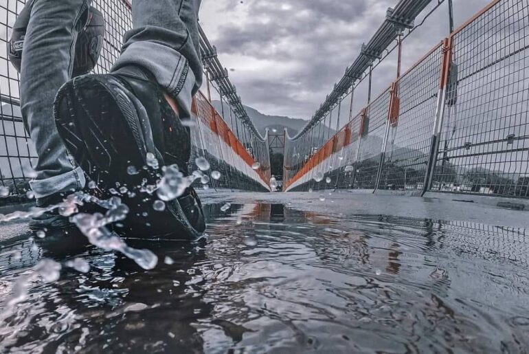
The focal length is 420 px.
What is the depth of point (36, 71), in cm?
98.0
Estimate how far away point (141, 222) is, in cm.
70.0
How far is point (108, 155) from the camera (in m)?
0.65
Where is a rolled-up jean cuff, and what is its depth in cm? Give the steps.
Pixel: (162, 70)
Edges: (128, 45), (192, 93)
Size in pixels = sqrt((192 - 128)^2 + (93 - 45)^2) = 80 px
True size: about 15.0 cm
Depth = focal length * true size / size in pixels = 420 * 15.0 / 80 = 78.8 cm
